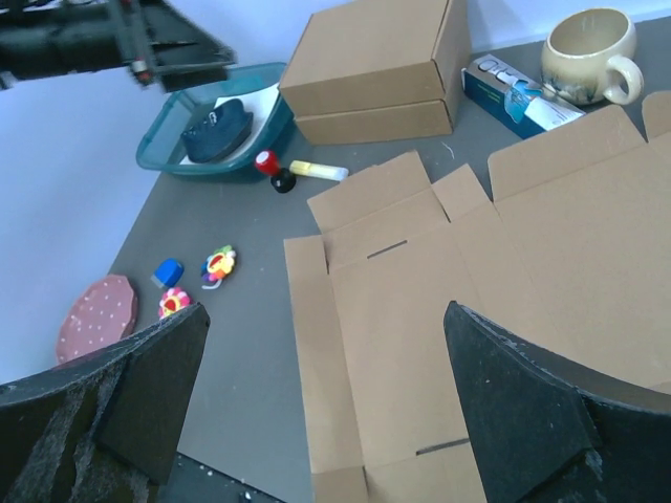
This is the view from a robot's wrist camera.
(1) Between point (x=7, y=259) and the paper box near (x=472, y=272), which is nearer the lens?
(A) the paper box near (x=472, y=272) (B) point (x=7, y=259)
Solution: (A) the paper box near (x=472, y=272)
